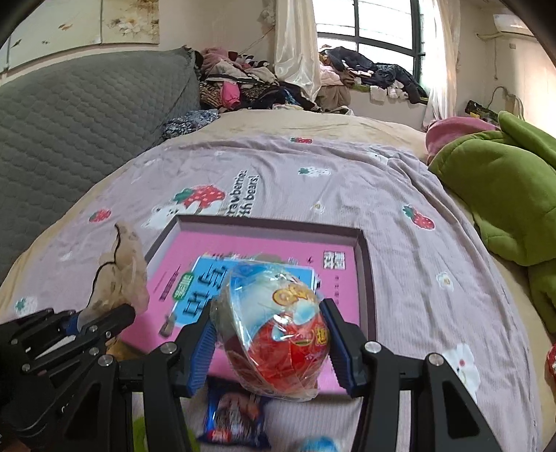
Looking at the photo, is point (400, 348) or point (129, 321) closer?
point (129, 321)

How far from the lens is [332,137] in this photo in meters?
0.82

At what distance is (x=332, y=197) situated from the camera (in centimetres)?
43.3

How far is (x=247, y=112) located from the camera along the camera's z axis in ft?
4.35

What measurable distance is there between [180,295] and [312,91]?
217.1cm

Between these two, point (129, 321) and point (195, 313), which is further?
point (195, 313)

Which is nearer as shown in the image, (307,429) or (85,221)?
(307,429)

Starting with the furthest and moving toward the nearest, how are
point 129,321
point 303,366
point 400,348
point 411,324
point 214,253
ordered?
point 214,253, point 411,324, point 400,348, point 129,321, point 303,366

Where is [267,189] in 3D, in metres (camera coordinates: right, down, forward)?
(-0.022, -0.077, 0.461)

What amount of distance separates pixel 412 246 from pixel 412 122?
2.61 m

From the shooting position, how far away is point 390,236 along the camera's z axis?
1.127 feet

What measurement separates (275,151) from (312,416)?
0.63 metres

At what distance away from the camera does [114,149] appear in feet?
2.34

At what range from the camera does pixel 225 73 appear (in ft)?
4.60

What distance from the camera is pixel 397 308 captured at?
0.795 ft

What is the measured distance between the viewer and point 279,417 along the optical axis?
154 millimetres

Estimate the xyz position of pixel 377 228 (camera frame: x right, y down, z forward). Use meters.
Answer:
(0.171, 0.001, 0.360)

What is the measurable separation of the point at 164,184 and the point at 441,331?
2.040 ft

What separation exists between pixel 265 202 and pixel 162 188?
0.869 feet

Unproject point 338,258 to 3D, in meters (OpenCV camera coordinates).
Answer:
(0.084, 0.044, 0.305)

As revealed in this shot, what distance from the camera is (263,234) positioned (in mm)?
340

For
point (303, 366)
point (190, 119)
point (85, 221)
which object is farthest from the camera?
point (190, 119)

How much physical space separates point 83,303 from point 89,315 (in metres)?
0.21
